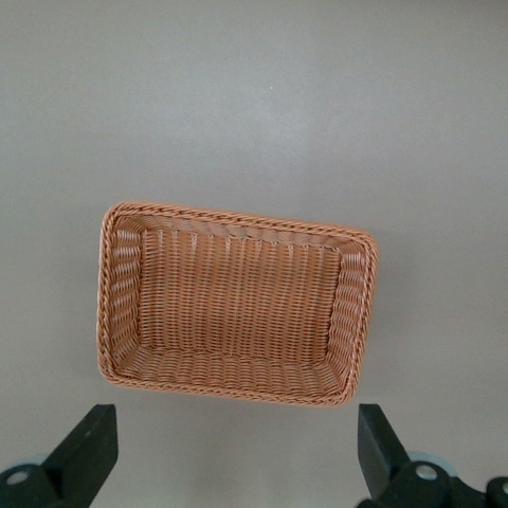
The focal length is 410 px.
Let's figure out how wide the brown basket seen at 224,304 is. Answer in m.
about 0.239 m
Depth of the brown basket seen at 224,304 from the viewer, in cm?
about 57.6 cm
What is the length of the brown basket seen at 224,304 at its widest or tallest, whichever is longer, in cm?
about 34.1 cm
